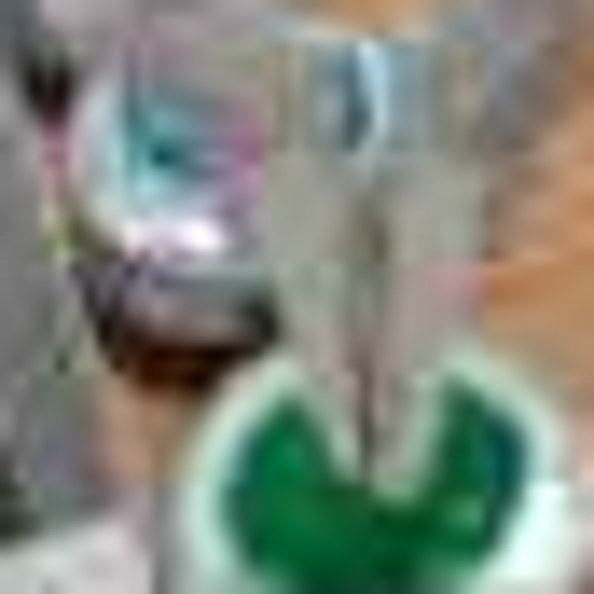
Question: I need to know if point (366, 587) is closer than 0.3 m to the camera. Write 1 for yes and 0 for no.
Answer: 1

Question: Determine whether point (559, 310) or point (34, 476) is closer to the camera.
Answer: Point (559, 310)

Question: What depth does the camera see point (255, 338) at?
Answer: 0.254 m

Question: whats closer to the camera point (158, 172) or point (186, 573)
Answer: Point (186, 573)

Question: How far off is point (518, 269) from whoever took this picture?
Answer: 0.284 m

